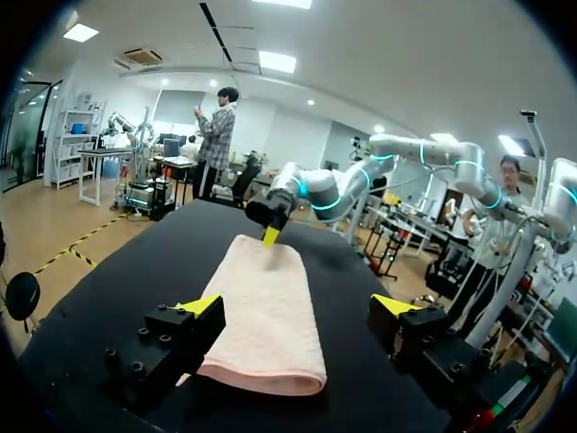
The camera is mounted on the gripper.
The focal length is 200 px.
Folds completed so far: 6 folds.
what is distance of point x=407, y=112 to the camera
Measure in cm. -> 229
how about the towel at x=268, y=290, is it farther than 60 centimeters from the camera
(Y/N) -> N
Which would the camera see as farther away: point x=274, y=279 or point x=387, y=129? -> point x=387, y=129
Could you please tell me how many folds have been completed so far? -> 6 folds.
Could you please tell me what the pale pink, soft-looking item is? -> A towel.
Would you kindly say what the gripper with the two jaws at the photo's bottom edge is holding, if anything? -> Its jaws are open, and it doesn't appear to be holding anything.
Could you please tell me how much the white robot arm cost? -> Sorry, the photo can't show that.
